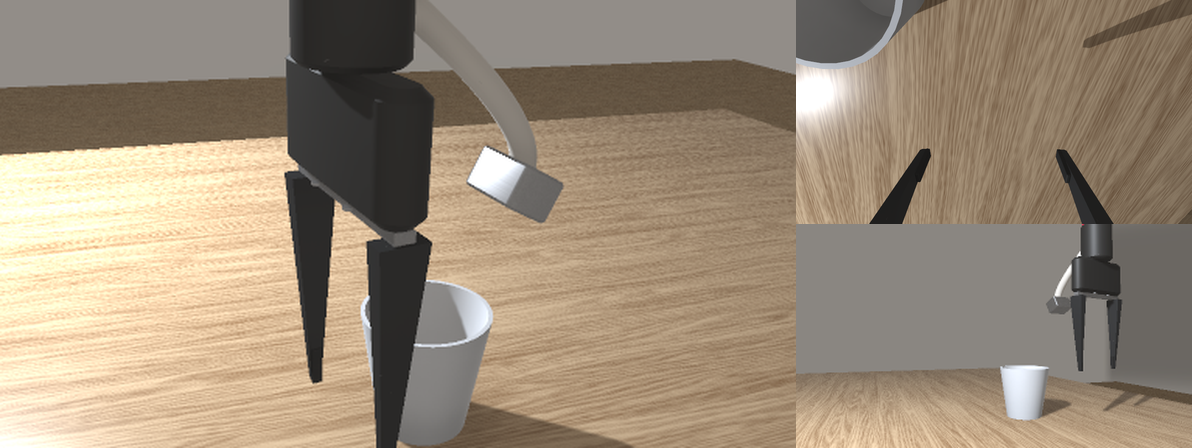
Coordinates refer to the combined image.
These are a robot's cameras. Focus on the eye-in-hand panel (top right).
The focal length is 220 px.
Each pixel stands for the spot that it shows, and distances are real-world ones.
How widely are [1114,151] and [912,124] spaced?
0.22 meters

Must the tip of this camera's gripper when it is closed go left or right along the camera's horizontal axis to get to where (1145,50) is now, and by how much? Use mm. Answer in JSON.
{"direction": "right", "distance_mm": 131}

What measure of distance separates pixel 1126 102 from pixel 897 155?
24.9 cm

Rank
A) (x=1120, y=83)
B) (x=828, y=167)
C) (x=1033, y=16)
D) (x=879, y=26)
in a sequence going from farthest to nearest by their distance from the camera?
(x=828, y=167)
(x=1120, y=83)
(x=1033, y=16)
(x=879, y=26)

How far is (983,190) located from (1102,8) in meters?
0.23

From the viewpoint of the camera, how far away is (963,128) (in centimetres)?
23.0

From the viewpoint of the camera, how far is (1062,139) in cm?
23.5

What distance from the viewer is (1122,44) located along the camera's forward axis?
187mm

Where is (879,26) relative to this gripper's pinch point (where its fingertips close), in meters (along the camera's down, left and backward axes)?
(-0.085, 0.080, -0.020)

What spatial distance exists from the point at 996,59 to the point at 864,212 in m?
0.27

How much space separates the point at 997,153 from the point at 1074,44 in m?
0.14

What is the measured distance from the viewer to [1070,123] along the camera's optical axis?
22.6cm

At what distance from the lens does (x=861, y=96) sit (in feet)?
0.70

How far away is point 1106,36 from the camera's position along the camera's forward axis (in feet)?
0.60

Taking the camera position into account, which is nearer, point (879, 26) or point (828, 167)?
point (879, 26)

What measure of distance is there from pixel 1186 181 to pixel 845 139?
15.62 inches

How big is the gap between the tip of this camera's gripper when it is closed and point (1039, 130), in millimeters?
108

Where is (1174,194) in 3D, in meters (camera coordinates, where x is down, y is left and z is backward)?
(0.104, -0.227, -0.276)

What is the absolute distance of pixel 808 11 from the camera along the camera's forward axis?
130mm

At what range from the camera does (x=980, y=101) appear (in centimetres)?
21.4

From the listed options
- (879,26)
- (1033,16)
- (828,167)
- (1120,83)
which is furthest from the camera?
(828,167)

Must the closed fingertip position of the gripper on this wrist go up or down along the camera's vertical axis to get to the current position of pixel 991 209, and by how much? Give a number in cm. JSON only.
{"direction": "down", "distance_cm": 10.5}

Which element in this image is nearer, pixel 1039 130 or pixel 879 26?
pixel 879 26

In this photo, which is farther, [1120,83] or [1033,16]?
[1120,83]

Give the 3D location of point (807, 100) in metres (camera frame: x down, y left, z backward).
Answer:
(-0.011, 0.182, -0.215)

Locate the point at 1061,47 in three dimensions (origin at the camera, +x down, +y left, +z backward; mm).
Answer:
(-56, -58, -188)

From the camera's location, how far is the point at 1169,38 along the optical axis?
18.5cm
